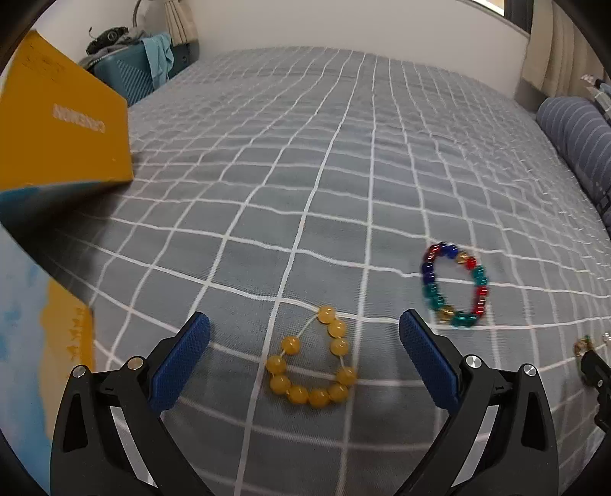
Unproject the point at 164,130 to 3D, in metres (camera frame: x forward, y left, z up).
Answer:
(0.334, 0.257, 0.221)

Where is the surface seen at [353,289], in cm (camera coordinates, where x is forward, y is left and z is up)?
(14.0, -3.0, -2.3)

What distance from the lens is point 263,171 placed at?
8.74 inches

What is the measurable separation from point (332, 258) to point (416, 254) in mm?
64

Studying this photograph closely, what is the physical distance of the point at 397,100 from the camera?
0.411 metres

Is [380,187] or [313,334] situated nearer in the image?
[313,334]

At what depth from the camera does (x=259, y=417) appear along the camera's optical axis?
93 millimetres

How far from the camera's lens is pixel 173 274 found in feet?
0.471

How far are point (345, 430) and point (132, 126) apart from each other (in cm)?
64.7

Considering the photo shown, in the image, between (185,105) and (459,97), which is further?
(459,97)

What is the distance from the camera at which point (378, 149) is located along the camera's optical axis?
0.850ft

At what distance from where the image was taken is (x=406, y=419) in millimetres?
90

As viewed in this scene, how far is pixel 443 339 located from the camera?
79mm

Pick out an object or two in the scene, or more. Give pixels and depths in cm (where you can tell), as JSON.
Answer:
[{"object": "multicoloured bead bracelet", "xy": [455, 286]}, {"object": "bed", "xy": [344, 160], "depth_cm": 23.5}, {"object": "yellow bead bracelet", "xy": [312, 364]}, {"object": "teal case", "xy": [126, 76]}]

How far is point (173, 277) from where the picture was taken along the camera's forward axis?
0.466ft

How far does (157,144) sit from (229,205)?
9.63 inches

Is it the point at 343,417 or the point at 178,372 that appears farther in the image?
the point at 343,417

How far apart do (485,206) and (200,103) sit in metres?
0.566
